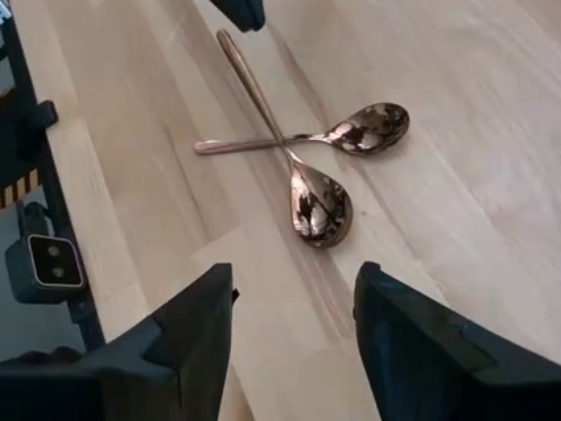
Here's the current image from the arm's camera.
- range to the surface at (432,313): 3.1 in.
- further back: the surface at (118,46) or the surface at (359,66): The surface at (118,46).
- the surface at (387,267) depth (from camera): 10.8 in.
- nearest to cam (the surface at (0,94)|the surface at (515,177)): The surface at (515,177).
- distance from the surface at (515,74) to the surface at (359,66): 3.9 in.
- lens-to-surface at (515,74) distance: 10.9 in.
